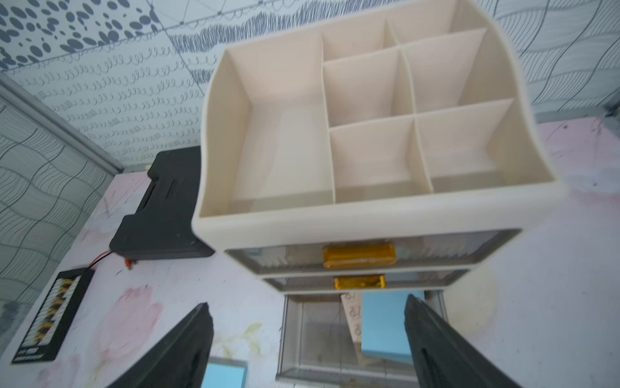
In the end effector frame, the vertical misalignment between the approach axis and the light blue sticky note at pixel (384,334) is 18 cm down.
